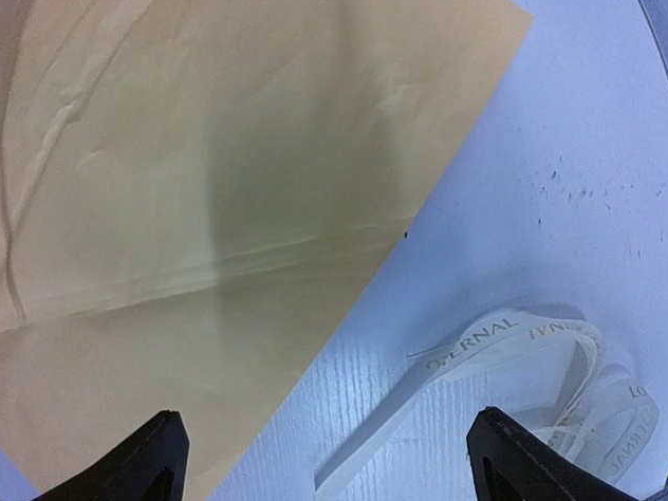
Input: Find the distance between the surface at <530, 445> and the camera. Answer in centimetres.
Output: around 6.9 centimetres
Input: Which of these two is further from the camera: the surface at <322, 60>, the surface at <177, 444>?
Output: the surface at <322, 60>
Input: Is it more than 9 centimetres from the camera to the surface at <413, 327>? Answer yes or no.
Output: yes
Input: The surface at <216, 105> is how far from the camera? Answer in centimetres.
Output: around 20.9 centimetres
